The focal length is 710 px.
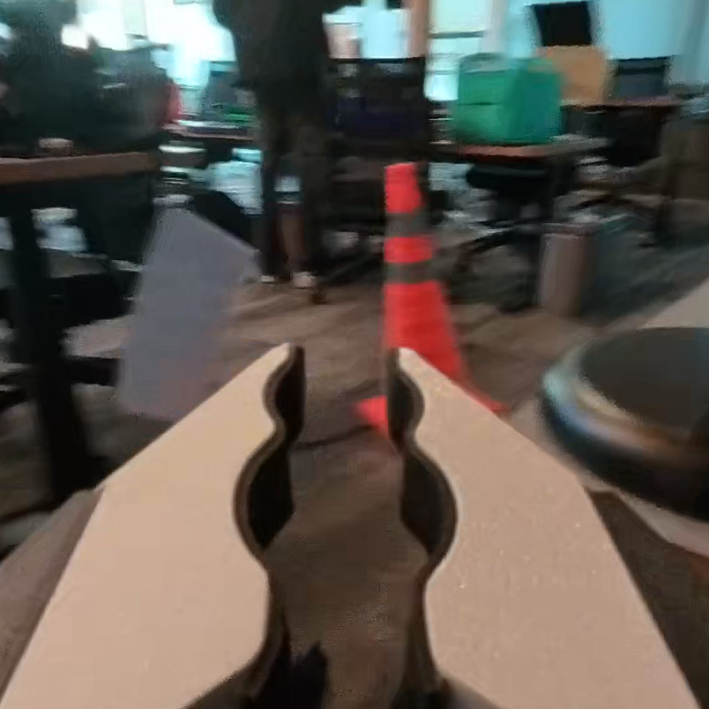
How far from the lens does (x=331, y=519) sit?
5.203 ft

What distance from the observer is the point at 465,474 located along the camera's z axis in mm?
98

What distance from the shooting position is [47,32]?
1434mm

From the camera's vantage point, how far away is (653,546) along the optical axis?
8.5cm

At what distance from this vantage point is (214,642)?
0.234 feet

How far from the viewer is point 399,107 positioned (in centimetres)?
289.2

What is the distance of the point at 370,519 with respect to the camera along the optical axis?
5.204ft

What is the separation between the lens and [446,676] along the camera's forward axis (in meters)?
0.068

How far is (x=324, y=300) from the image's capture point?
3358 millimetres
